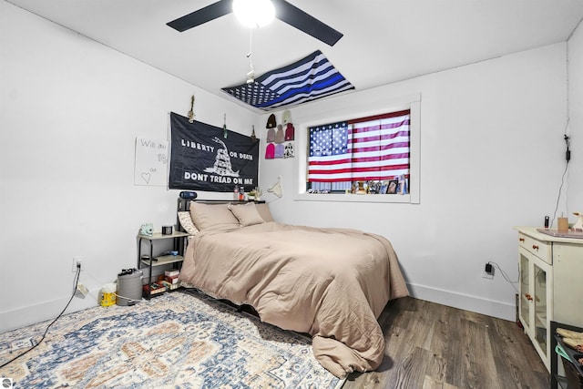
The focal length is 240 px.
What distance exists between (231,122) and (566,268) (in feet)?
12.0

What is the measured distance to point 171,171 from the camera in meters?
2.90

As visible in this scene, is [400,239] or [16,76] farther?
[400,239]

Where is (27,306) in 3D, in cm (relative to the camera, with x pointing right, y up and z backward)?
(-209, -89, -194)

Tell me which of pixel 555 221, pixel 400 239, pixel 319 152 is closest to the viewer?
pixel 555 221

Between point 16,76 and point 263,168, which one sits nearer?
point 16,76

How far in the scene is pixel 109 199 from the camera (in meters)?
2.42

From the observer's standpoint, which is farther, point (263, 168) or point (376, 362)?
point (263, 168)

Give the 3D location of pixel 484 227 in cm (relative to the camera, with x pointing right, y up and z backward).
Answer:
(190, -32, -242)

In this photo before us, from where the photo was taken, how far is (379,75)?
2.79 metres

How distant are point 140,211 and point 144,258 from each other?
50 cm

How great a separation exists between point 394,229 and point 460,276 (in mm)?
771

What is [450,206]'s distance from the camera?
259 cm

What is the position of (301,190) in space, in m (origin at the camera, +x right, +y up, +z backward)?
(0.16, 0.06, -3.78)

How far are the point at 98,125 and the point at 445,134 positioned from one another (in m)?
3.51

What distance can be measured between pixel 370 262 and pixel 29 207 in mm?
2763

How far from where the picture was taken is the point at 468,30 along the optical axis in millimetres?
2023

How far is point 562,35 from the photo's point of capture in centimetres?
205

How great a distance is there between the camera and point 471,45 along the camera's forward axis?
222 centimetres

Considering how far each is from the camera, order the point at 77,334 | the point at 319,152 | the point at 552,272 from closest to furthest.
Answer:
1. the point at 552,272
2. the point at 77,334
3. the point at 319,152

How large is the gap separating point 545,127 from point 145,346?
3687 millimetres

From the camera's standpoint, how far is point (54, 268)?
6.83 ft

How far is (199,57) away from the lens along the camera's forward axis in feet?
8.31
